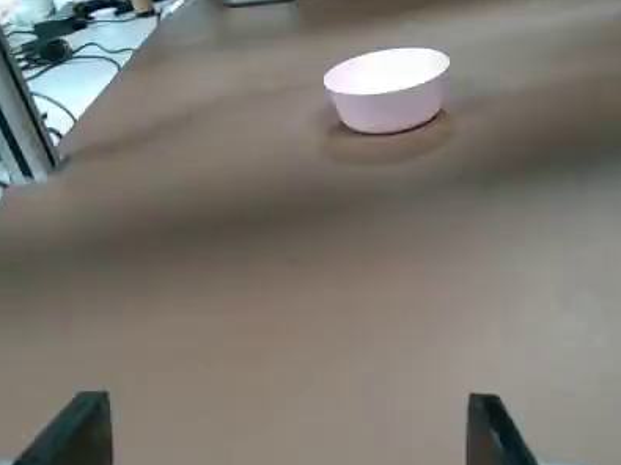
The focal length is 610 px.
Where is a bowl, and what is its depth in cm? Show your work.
Position in the image: (395, 98)
Opposite edges: (327, 91), (440, 91)
Apparent size = 440 - 327 = 113 px
Actual size ≈ 10.3 cm
Distance = focal length · actual size / apparent size = 610 · 10.3 / 113 = 55.6 cm
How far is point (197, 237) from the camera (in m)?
0.47
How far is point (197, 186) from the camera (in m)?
0.55
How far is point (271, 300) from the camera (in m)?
0.39
